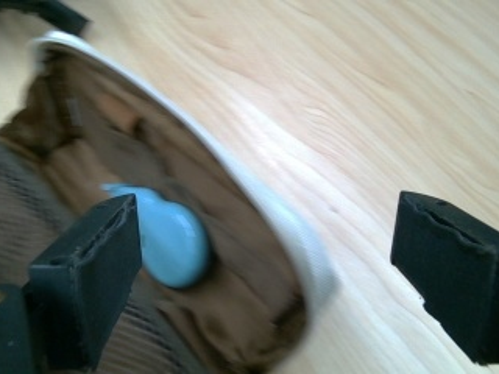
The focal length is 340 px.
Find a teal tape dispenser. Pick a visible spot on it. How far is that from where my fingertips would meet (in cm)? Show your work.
Where the fingertips would meet: pixel (264, 206), depth ~ 11.2 cm
Teal tape dispenser: pixel (173, 234), depth ~ 18.5 cm
Ahead = object depth - fingertip depth = 18.5 - 11.2 = 7.3 cm
Right of the fingertips ~ -4.4 cm
Down from the fingertips ~ 2.0 cm
Total distance = sqrt(ahead**2 + right**2 + down**2) = sqrt(7.3**2 + (-4.4)**2 + 2.0**2) = 8.8 cm
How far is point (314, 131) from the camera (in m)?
0.279
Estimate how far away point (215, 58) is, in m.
0.314
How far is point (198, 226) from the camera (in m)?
0.182
